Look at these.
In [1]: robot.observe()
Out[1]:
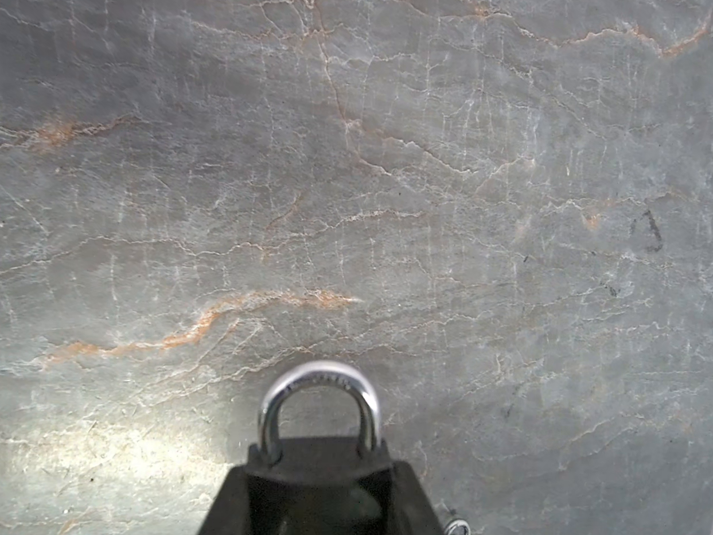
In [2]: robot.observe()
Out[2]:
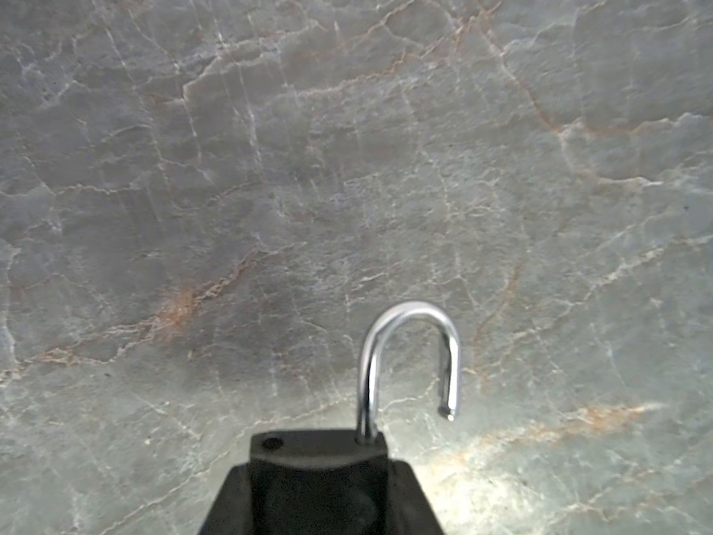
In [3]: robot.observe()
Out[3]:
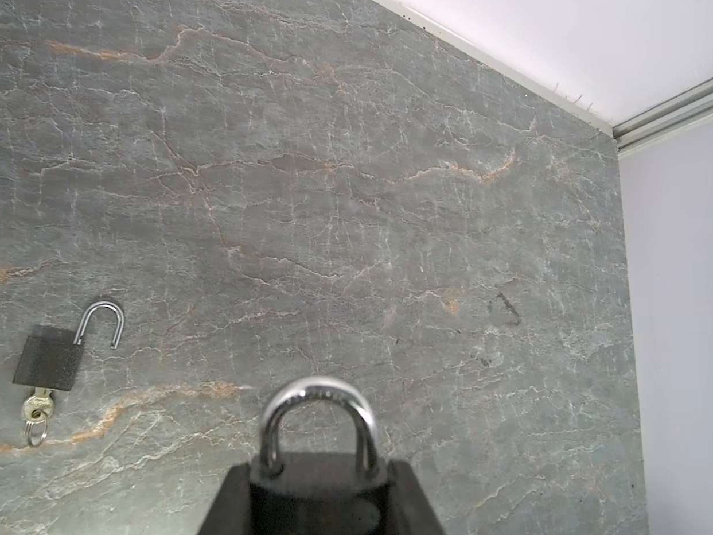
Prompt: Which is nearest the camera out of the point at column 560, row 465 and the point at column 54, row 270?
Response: the point at column 54, row 270

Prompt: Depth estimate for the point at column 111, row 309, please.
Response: 25.5 cm

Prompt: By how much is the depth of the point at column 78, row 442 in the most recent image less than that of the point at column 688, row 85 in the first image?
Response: 15.7 cm

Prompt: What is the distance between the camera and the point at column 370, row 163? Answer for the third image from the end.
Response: 24.8 cm

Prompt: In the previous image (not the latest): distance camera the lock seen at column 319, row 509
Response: 8.4 cm

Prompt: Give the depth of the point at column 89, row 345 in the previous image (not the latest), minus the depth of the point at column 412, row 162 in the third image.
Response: -29.1 cm

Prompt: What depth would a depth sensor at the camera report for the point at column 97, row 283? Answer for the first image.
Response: 18.3 cm

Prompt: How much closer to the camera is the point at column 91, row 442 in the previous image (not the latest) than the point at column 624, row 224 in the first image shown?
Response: 23.3 cm

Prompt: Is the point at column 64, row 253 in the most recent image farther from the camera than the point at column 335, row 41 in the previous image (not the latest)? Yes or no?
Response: yes

